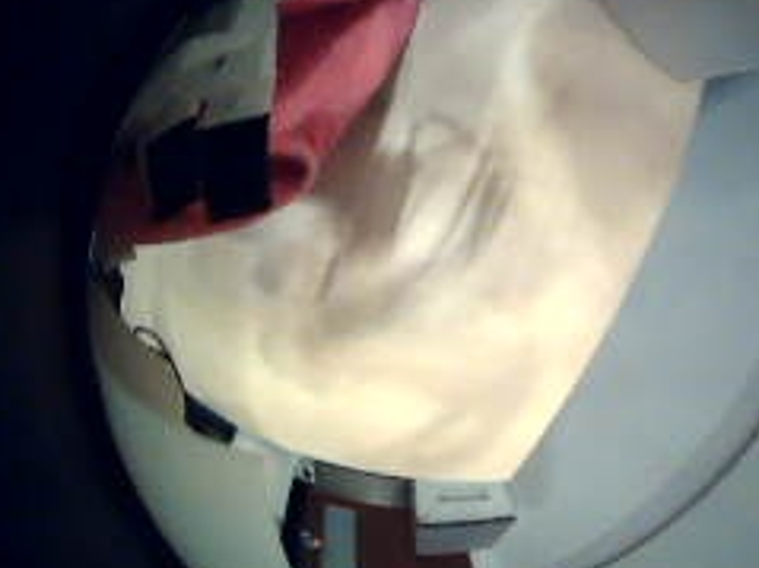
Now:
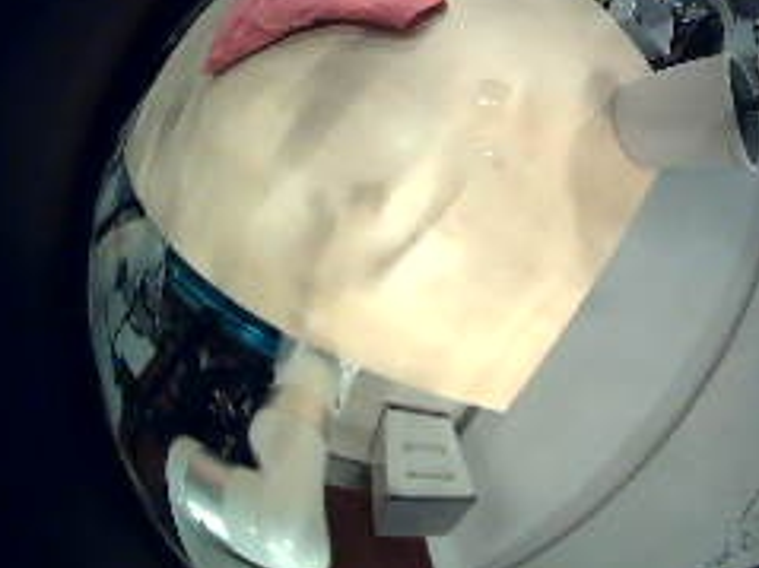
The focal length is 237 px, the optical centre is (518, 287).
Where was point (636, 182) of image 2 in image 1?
[674, 103]
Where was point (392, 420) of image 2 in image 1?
hidden
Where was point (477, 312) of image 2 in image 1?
[415, 385]
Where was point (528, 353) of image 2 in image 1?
[526, 421]
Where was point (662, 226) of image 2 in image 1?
[706, 181]
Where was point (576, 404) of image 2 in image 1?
[619, 422]
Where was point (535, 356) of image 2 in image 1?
[538, 422]
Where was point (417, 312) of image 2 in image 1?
[324, 395]
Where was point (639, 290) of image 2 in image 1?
[690, 270]
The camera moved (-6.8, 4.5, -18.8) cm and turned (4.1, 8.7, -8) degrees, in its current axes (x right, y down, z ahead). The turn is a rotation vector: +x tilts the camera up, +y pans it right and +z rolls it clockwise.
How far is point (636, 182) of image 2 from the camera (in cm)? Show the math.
Same point in image 1: (674, 103)
Lens distortion: too large to triangulate
Depth by eye ≈ 40.3 cm
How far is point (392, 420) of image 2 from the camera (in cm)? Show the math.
Same point in image 1: hidden, so can't triangulate
Depth by eye ≈ 97.7 cm
